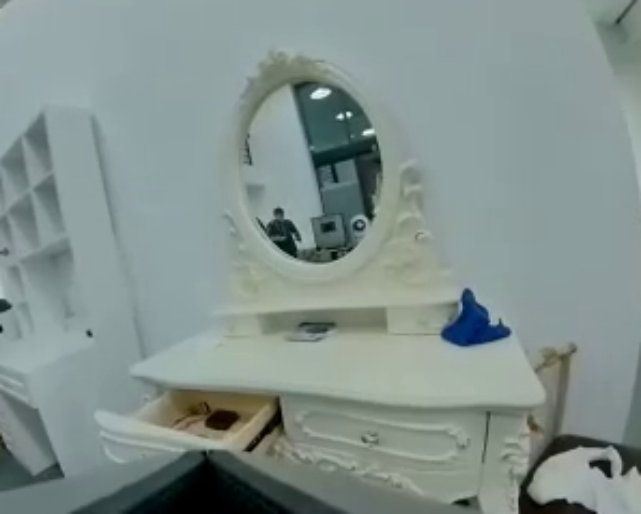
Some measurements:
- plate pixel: Not found.
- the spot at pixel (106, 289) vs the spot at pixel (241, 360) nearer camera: The spot at pixel (241, 360).
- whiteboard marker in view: No.
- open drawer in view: Yes.
